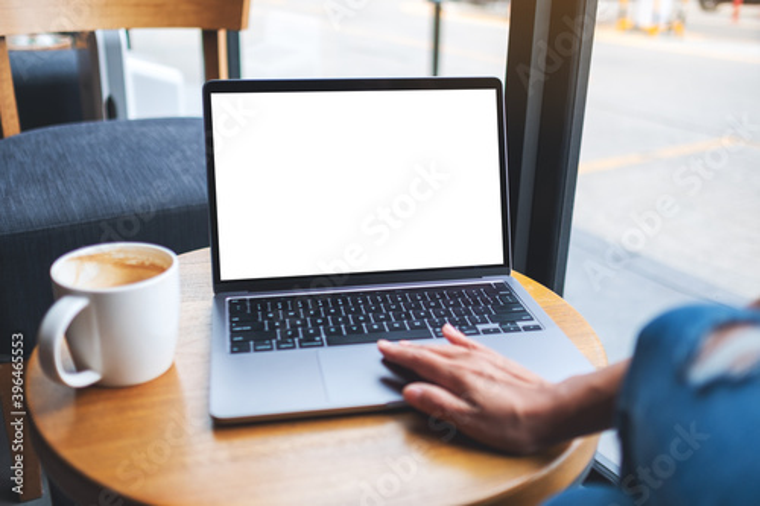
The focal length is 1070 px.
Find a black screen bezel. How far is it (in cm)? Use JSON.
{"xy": [359, 275], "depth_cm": 103.7}
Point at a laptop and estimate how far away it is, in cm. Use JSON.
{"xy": [359, 239], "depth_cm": 104.2}
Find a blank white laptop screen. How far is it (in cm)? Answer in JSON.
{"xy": [354, 181], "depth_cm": 104.1}
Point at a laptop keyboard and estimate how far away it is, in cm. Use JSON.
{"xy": [374, 316], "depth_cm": 97.9}
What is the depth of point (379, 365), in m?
0.907
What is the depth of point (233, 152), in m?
1.008
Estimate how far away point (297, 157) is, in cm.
102.7
